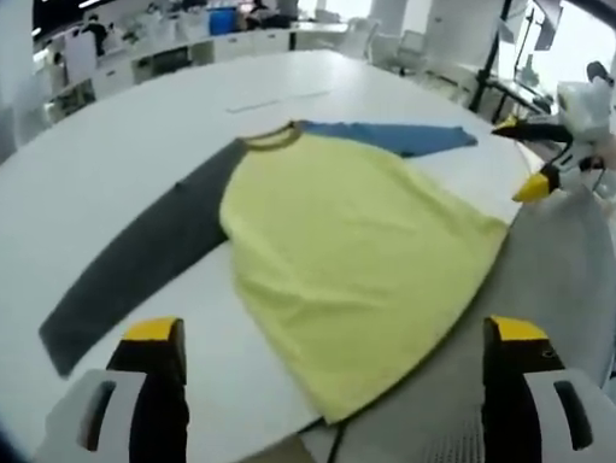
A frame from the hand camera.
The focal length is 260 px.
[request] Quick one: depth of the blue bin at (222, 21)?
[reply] Roughly 1.684 meters from the viewpoint.
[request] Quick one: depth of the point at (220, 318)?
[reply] Roughly 0.236 meters from the viewpoint.
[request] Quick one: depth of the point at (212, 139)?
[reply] Roughly 0.450 meters from the viewpoint.
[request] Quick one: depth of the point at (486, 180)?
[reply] Roughly 0.415 meters from the viewpoint.
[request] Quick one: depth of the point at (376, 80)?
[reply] Roughly 0.785 meters from the viewpoint.
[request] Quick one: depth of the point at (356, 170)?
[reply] Roughly 0.399 meters from the viewpoint.
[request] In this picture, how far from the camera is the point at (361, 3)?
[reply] That's 3.527 meters.
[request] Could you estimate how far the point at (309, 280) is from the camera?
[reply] The camera is 0.268 meters from the point at (309, 280).
